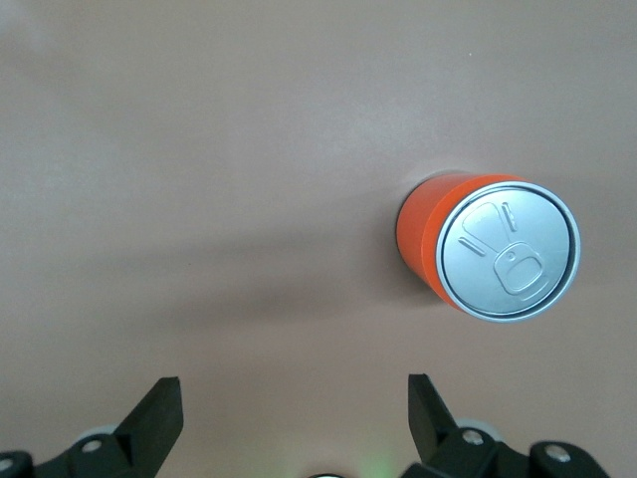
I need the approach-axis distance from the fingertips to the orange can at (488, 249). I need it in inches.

The orange can at (488, 249) is 10.9 in ahead.

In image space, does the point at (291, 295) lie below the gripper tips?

No.

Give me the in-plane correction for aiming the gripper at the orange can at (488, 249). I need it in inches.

8.0 in to the right and 0.7 in up, then it's aligned.

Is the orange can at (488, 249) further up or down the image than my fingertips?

In the image, the orange can at (488, 249) appears further up.

